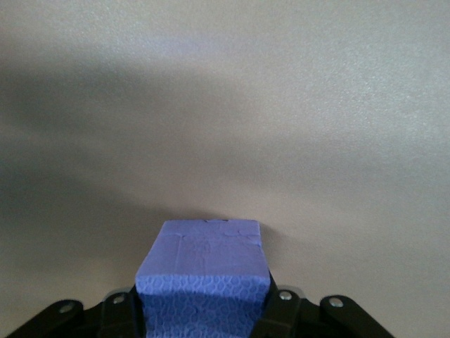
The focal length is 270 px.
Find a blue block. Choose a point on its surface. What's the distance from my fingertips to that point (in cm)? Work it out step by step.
Where the fingertips would meet: pixel (208, 269), depth ≈ 16.4 cm
Blue block: pixel (204, 278), depth ≈ 11.2 cm
Ahead = object depth - fingertip depth = 11.2 - 16.4 = -5.2 cm
Right of the fingertips ≈ 0.2 cm
Down from the fingertips ≈ -1.5 cm
Distance = √(ahead² + right² + down²) = √((-5.2)² + 0.2² + (-1.5)²) = 5.4 cm
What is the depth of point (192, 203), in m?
0.17
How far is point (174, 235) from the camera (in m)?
0.15
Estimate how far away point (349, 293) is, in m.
0.18
